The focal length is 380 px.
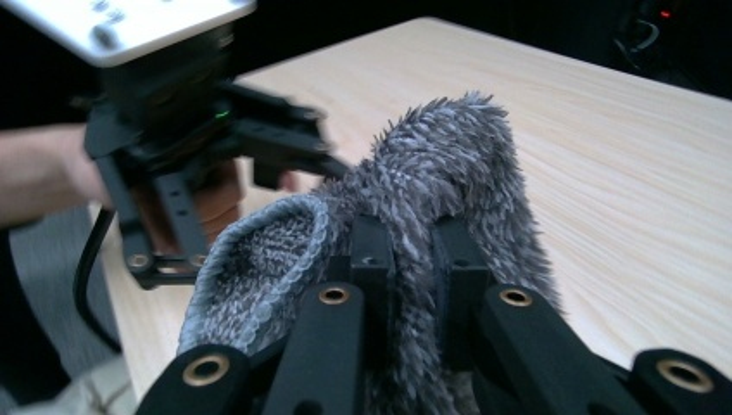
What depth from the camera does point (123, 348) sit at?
24.6cm

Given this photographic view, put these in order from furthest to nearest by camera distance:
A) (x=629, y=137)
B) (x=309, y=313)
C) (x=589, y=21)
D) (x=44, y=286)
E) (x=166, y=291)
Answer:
1. (x=589, y=21)
2. (x=44, y=286)
3. (x=629, y=137)
4. (x=166, y=291)
5. (x=309, y=313)

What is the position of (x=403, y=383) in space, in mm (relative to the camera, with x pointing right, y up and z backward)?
(8, -36, -76)

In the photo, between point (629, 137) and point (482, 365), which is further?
point (629, 137)

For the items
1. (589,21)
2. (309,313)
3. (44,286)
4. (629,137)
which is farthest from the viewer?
(589,21)

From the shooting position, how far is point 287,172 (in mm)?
209

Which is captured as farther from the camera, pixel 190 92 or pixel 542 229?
pixel 542 229

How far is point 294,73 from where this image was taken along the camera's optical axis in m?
0.56

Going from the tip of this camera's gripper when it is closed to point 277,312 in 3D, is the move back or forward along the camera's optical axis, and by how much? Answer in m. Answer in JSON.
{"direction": "back", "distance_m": 0.028}

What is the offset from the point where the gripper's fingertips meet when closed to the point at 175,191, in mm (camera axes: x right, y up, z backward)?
(-93, 14, -54)

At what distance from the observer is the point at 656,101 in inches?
16.52

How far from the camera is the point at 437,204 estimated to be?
0.297 feet

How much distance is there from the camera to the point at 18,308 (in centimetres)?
39.0

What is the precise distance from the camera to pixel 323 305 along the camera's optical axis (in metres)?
0.06

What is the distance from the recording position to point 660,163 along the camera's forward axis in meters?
0.34

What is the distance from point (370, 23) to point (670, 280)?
29.23 inches

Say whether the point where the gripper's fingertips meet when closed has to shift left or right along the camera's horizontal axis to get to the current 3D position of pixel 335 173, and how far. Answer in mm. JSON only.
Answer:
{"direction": "left", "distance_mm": 24}

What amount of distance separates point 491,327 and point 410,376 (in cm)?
2.2

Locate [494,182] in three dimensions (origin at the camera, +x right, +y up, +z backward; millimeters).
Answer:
(35, 7, -100)

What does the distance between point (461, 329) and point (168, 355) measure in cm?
23.1

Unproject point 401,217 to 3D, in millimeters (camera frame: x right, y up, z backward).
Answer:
(8, -2, -87)

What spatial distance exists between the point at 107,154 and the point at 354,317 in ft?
0.52

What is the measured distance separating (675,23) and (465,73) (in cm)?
151.7

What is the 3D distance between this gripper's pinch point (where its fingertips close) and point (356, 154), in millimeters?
283

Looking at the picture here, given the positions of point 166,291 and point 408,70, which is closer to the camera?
point 166,291

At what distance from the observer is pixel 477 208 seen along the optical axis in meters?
0.10

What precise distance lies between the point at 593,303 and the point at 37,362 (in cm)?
55.7
